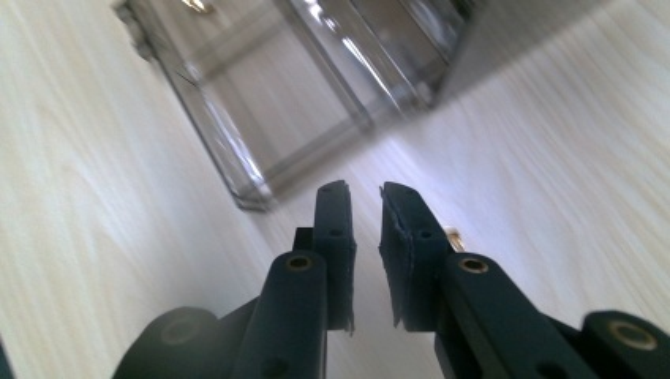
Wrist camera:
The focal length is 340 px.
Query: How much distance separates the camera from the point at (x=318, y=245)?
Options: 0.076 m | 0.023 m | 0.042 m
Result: 0.076 m
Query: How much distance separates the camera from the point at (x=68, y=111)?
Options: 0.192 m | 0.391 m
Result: 0.192 m
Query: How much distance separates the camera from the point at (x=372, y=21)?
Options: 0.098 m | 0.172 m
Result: 0.172 m
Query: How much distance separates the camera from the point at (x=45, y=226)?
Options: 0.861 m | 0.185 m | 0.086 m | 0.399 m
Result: 0.185 m
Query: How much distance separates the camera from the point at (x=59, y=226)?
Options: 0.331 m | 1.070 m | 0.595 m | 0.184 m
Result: 0.184 m
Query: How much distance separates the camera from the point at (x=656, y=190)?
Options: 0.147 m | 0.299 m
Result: 0.147 m
